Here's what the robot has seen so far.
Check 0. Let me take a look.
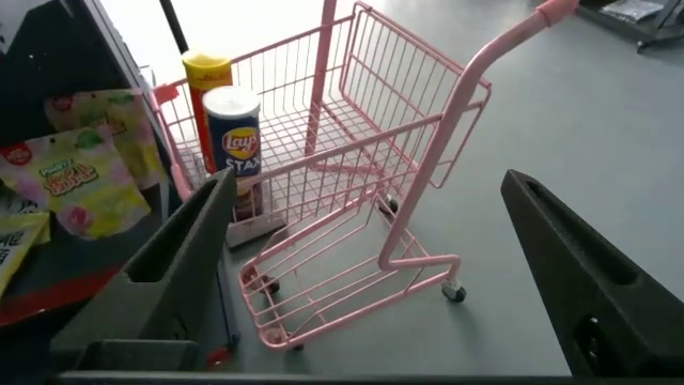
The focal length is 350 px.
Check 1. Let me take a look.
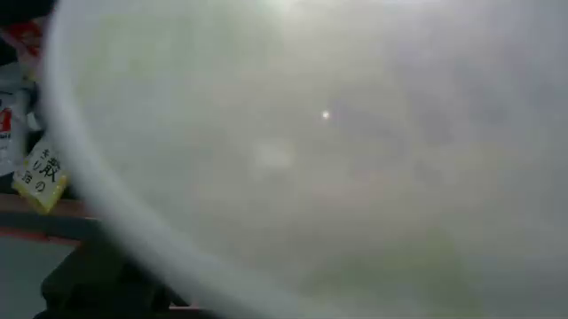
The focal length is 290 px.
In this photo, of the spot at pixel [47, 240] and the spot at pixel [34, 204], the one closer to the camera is the spot at pixel [34, 204].
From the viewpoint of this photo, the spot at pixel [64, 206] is 0.4m away.
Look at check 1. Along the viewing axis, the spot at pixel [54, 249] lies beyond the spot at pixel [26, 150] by 0.5m.
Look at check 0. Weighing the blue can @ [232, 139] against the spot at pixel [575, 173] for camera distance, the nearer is the blue can @ [232, 139].
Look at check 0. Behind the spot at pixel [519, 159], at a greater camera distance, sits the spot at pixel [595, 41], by 0.7m.
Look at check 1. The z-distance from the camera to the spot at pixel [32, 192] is 0.4m.
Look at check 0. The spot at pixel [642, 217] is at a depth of 1.4m.
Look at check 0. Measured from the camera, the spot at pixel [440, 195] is 1.4m away.
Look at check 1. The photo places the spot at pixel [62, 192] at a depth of 0.4m.
